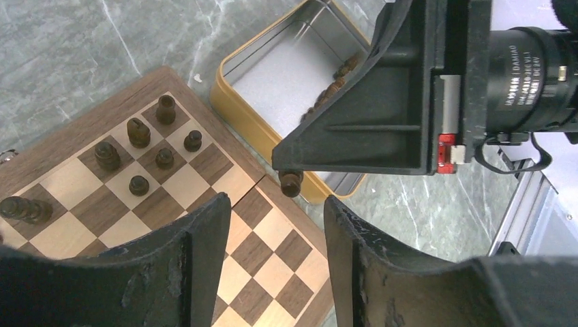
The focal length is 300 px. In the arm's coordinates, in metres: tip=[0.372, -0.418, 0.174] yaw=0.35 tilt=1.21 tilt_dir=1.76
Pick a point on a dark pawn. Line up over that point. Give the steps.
Dark pawn: pixel (22, 209)
Where the gripper would land: (215, 224)
Error right in the picture ≈ -0.132 m
Error up in the picture ≈ -0.003 m
Picture right, in the arm's axes = (cos(yaw), sin(yaw)) = (cos(0.35), sin(0.35)) = (0.939, 0.343)
Picture up, in the arm's axes = (-sin(yaw), cos(yaw)) = (-0.343, 0.939)
Move = error right · picture right + error up · picture up = -0.132 · (0.939, 0.343) + (-0.003) · (-0.343, 0.939) = (-0.123, -0.048) m
Goal = tip + move = (0.372, -0.418) + (-0.123, -0.048) = (0.249, -0.466) m
Distance to move = √((-0.123)² + (-0.048)²) = 0.132 m
Already lined up (within 0.02 m)? 0.132 ≥ 0.02, so no
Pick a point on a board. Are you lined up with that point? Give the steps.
Board: pixel (273, 293)
Where the gripper would land: (215, 224)
Error right in the picture ≈ 0.055 m
Error up in the picture ≈ -0.063 m
Picture right, in the arm's axes = (cos(yaw), sin(yaw)) = (cos(0.35), sin(0.35)) = (0.939, 0.343)
Picture up, in the arm's axes = (-sin(yaw), cos(yaw)) = (-0.343, 0.939)
Move = error right · picture right + error up · picture up = 0.055 · (0.939, 0.343) + (-0.063) · (-0.343, 0.939) = (0.073, -0.040) m
Goal = tip + move = (0.372, -0.418) + (0.073, -0.040) = (0.445, -0.458) m
Distance to move = √(0.073² + (-0.040)²) = 0.083 m
Lined up (within 0.02 m)? 0.083 ≥ 0.02, so no
